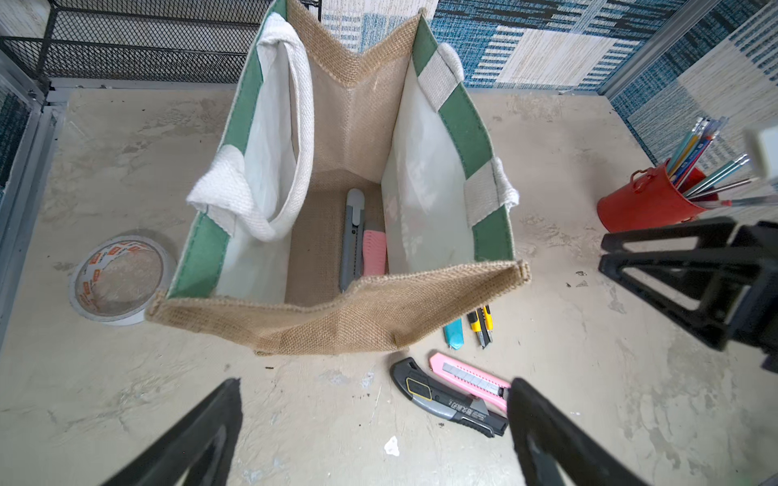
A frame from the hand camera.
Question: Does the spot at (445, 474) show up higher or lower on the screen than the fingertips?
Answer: lower

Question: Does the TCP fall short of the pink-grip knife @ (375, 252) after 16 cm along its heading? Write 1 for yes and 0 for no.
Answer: 1

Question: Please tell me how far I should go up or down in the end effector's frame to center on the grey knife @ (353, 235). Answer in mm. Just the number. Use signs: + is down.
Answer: 85

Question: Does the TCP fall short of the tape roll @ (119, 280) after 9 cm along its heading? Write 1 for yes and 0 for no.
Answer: 1

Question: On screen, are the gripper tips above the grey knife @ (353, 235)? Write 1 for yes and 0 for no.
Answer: 0

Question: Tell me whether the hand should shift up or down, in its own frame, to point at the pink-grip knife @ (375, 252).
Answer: down

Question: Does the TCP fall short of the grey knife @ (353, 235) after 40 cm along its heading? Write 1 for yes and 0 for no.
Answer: 0

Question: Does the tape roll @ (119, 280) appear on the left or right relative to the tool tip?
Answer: left

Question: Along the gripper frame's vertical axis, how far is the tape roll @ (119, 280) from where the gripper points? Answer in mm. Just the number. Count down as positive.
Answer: 97

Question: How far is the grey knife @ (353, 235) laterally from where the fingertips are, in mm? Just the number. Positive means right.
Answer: -32

